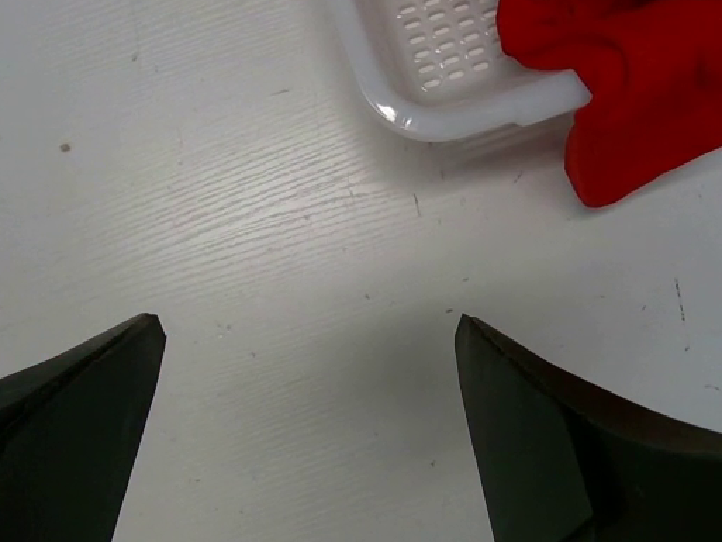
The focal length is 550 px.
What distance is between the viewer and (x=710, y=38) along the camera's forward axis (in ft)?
0.760

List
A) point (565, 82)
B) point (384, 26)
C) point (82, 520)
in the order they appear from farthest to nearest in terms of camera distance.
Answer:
point (384, 26), point (565, 82), point (82, 520)

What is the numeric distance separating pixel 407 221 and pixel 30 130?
0.823 ft

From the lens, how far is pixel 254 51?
343 mm

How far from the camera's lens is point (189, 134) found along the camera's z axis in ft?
1.130

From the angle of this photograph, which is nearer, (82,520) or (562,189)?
(82,520)

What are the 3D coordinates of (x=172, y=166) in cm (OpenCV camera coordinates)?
(-12.1, -6.7, 34.5)

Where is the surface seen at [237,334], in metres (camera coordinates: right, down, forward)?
(-0.080, 0.041, 0.350)

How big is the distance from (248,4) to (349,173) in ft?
0.408

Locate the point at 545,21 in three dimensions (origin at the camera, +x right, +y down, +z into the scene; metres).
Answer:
(0.099, -0.134, 0.298)

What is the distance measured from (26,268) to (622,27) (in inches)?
14.34

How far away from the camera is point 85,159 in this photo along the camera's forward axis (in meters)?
0.344

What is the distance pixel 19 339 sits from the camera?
0.349 m

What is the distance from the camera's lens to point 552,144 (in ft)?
1.139

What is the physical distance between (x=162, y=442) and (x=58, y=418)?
11.29 inches

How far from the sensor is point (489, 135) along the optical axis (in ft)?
1.136

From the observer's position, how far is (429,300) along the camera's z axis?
1.151ft

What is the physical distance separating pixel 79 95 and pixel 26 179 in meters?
0.065

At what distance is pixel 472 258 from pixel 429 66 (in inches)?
4.79

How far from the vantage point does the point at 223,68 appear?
34.3cm

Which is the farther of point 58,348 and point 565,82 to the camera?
point 58,348

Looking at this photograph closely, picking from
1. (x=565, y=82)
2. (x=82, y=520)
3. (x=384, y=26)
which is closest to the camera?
(x=82, y=520)
